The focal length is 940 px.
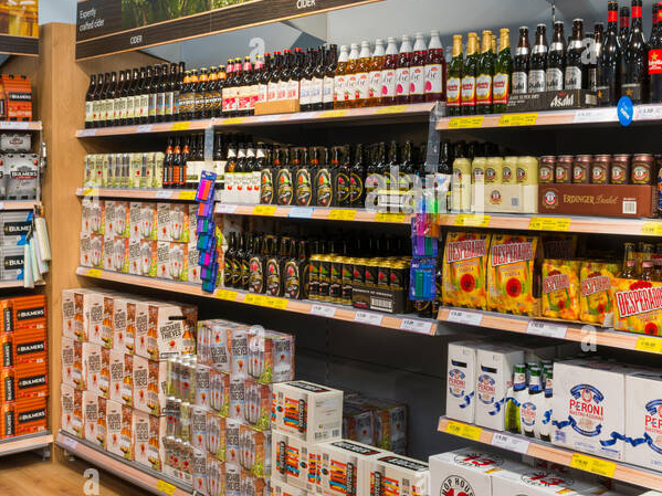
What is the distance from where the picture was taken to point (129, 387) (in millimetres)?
5171

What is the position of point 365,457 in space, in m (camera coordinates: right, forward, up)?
(0.14, 3.69, -0.82)

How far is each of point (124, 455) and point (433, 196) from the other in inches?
103

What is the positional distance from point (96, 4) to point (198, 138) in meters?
1.19

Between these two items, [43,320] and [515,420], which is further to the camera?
[43,320]

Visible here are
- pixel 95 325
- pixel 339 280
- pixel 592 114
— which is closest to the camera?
pixel 592 114

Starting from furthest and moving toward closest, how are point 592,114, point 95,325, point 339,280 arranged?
point 95,325, point 339,280, point 592,114

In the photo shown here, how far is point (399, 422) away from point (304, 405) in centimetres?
52

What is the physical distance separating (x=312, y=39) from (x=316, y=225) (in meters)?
0.93

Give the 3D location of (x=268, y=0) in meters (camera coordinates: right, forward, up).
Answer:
(-0.28, 4.27, 1.11)

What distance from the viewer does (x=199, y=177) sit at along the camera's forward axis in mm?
4779

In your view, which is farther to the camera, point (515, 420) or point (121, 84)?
point (121, 84)

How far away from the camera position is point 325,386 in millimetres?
4517

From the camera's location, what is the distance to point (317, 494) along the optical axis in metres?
3.90

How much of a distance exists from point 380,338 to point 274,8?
5.20ft

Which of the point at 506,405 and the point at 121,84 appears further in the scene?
the point at 121,84

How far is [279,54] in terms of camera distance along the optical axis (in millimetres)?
4392

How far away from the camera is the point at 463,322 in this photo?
11.0 ft

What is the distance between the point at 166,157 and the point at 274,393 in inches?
64.0

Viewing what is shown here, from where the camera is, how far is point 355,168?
3.90 meters

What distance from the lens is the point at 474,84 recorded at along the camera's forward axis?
3338 mm

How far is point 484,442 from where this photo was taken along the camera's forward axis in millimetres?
3372

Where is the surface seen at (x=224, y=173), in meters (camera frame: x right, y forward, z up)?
(-0.50, 4.64, 0.36)
